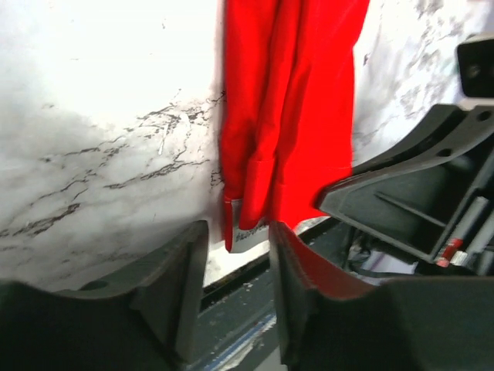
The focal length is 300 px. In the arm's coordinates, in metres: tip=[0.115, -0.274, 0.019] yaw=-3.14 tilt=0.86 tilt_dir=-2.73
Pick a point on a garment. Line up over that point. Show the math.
Garment: at (289, 125)
Where the gripper would land: (222, 219)
Gap right in the image ≈ 0.030 m
Gap up in the image ≈ 0.045 m
Image right, in the arm's axes = (cos(yaw), sin(yaw)) = (cos(-3.14), sin(-3.14)) = (-1.000, -0.002)
Image up, in the arm's axes = (-sin(yaw), cos(yaw)) = (0.002, -1.000)
Move = gap right * image right + gap up * image up = 0.030 * (-1.000, -0.002) + 0.045 * (0.002, -1.000) = (-0.030, -0.045) m
New position = tip + move = (0.115, -0.274) + (-0.030, -0.045) = (0.085, -0.319) m
Length of the move = sqrt((-0.030)^2 + (-0.045)^2) = 0.054 m
Lined up to begin with (within 0.02 m)? 0.054 >= 0.02, so no
